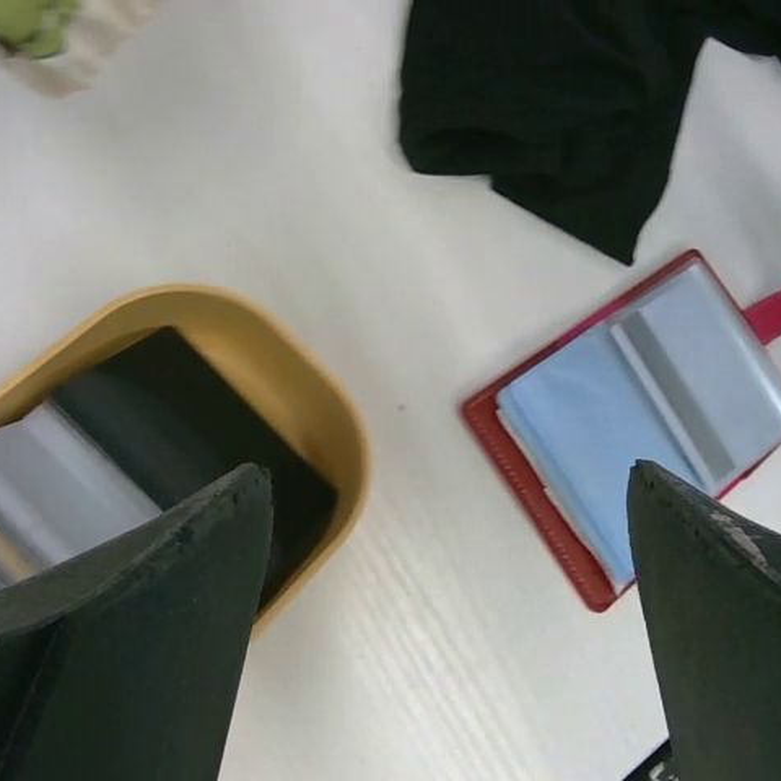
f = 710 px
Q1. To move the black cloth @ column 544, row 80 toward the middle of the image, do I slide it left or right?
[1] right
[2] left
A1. [2] left

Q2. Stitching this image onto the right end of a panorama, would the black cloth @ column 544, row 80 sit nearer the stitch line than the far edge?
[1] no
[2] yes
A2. [1] no

